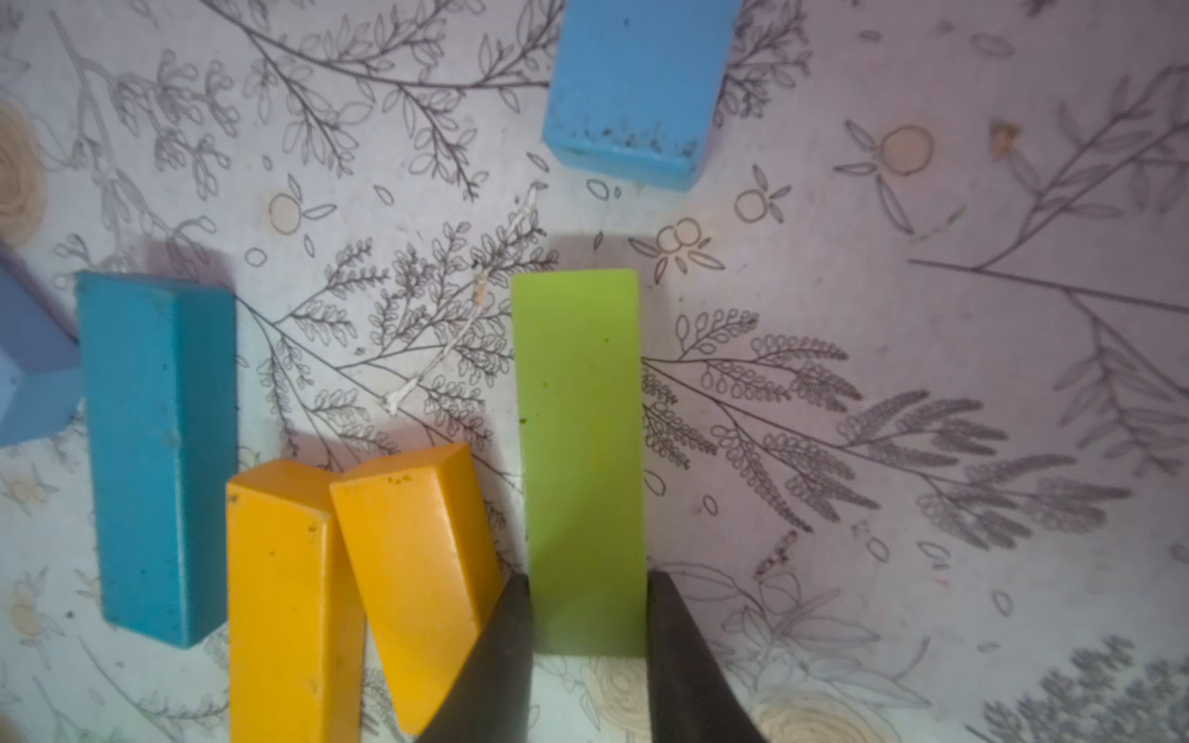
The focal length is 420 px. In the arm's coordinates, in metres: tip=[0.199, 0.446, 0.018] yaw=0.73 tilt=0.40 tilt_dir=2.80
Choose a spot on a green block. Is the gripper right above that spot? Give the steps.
Green block: pixel (579, 451)
Where the gripper would land: (589, 602)
Offset right in the picture ≈ -0.001 m
Offset up in the picture ≈ 0.037 m
Picture right, in the arm's axes = (cos(yaw), sin(yaw)) = (cos(0.73), sin(0.73)) = (0.745, 0.667)
Picture up, in the arm's axes = (-sin(yaw), cos(yaw)) = (-0.667, 0.745)
Move = offset right × picture right + offset up × picture up = -0.001 × (0.745, 0.667) + 0.037 × (-0.667, 0.745) = (-0.025, 0.027) m
New position = tip + move = (0.199, 0.446) + (-0.025, 0.027) = (0.174, 0.473) m
Length of the move = √((-0.025)² + 0.027²) = 0.037 m
Lined up (within 0.02 m)? 0.037 ≥ 0.02, so no
